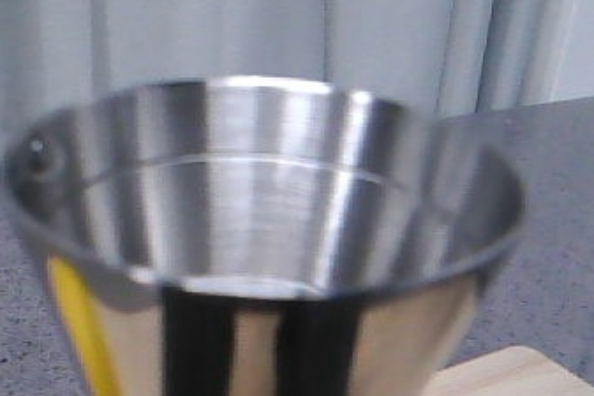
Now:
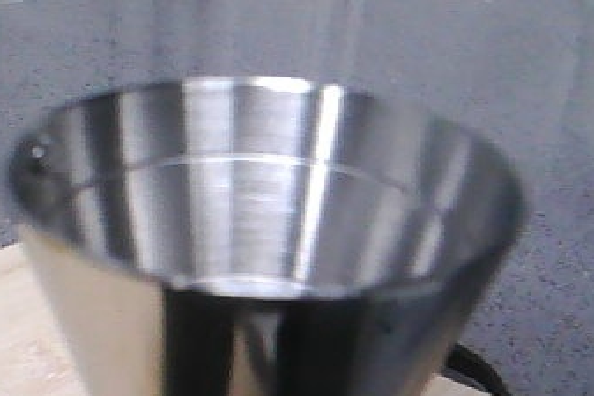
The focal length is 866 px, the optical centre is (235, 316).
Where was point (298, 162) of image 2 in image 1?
moved
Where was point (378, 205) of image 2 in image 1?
moved
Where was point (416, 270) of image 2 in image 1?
moved
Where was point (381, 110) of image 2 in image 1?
moved
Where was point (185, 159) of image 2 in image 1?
moved
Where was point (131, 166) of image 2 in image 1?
moved
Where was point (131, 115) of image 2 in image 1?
moved
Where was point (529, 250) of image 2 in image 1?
out of view
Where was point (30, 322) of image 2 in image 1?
out of view
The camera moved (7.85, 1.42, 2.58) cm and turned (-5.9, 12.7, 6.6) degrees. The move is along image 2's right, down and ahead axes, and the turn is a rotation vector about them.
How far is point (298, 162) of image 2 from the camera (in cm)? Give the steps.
In image 1: it moved, so can't triangulate
Depth by eye ≈ 11.1 cm
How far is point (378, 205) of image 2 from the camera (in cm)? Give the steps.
In image 1: it moved, so can't triangulate
Depth by eye ≈ 11.2 cm
